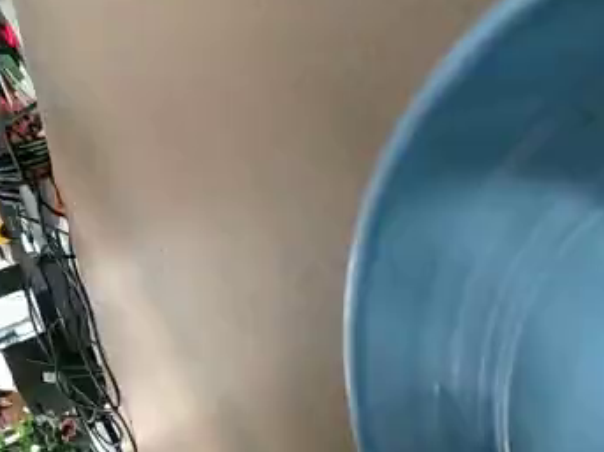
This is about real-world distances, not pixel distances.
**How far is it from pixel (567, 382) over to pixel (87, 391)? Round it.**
about 1.02 meters

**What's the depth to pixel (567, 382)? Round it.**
about 0.12 meters

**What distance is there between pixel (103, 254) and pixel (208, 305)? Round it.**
about 0.25 meters

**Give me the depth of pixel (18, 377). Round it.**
about 1.06 meters

